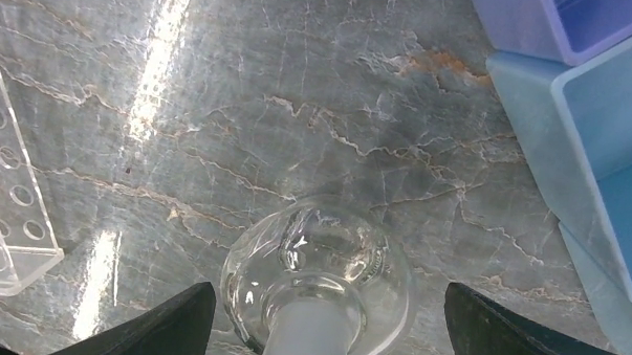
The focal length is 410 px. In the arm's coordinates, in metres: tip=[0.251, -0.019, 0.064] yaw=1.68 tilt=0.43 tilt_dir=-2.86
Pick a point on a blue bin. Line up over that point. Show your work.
Blue bin: at (592, 120)
Spot straight below the gripper: (328, 293)
Gap right in the image ≈ 0.103 m
Gap up in the image ≈ 0.054 m
Image right, in the arm's axes = (cos(yaw), sin(yaw)) = (cos(1.68), sin(1.68)) = (-0.109, 0.994)
Image up, in the arm's axes = (-sin(yaw), cos(yaw)) = (-0.994, -0.109)
Move = gap right · image right + gap up · image up = 0.103 · (-0.109, 0.994) + 0.054 · (-0.994, -0.109) = (-0.065, 0.096) m
New position = tip + move = (0.251, -0.019) + (-0.065, 0.096) = (0.186, 0.077) m
Distance to move = √((-0.065)² + 0.096²) = 0.116 m
Lined up already (within 0.02 m)? 0.116 ≥ 0.02, so no
